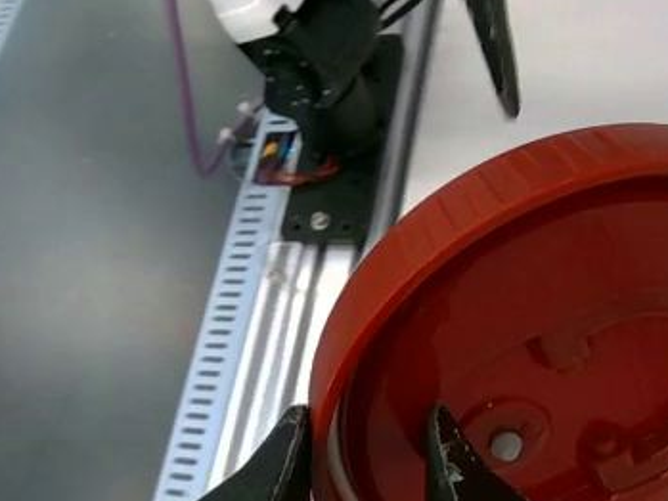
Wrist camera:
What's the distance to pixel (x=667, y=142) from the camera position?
~4.9 inches.
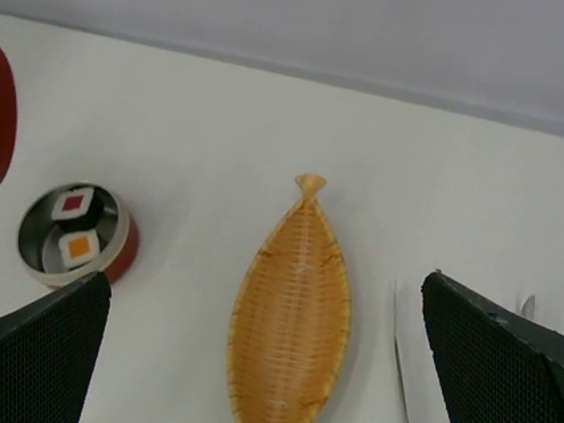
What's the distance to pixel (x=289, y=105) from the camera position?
~25.2 inches.
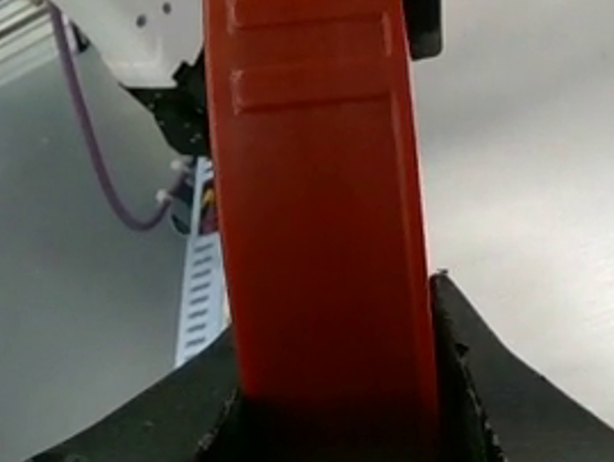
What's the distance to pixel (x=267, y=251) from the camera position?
~3.5 inches.
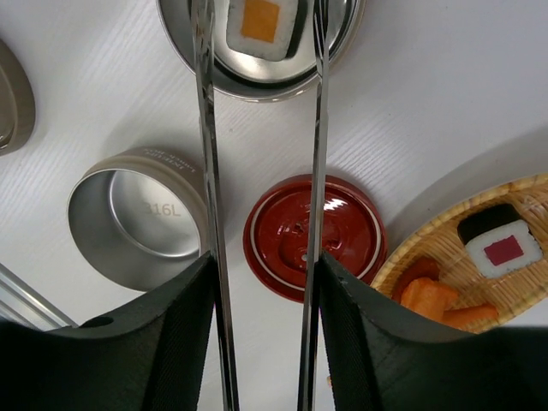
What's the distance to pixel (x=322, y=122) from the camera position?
~9.6 inches.
